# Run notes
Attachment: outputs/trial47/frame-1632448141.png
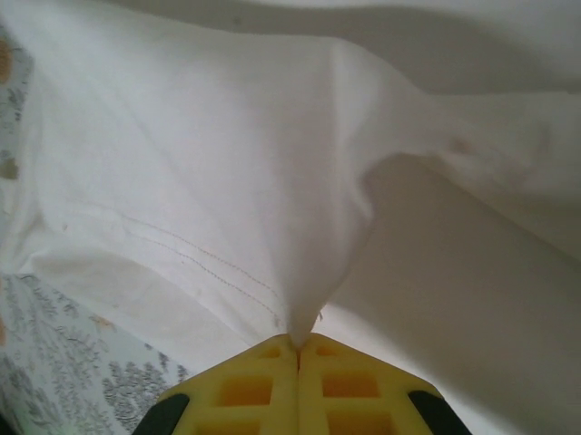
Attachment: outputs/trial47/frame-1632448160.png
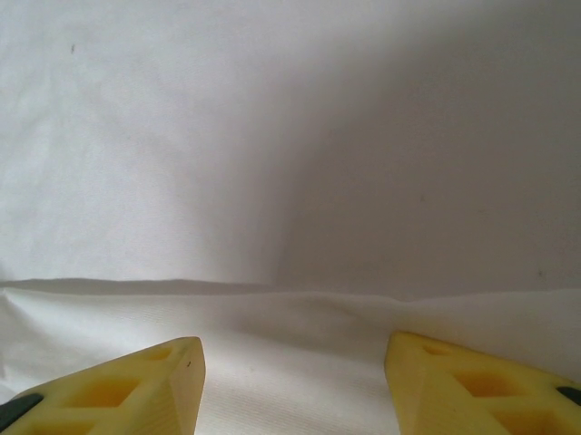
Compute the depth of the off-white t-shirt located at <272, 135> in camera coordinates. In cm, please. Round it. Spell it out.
Ten centimetres.

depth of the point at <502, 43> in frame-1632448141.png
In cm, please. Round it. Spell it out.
Nine centimetres.

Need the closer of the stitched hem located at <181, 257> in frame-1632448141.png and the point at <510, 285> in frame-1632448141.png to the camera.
The point at <510, 285> in frame-1632448141.png.

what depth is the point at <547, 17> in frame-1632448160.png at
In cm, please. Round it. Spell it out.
Seven centimetres.

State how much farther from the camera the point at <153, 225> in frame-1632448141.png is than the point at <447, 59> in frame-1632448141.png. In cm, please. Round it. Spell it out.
Six centimetres.

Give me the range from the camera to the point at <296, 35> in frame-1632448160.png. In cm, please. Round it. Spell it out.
Nine centimetres.

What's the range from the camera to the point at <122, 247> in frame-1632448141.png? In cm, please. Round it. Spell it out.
Seventeen centimetres.

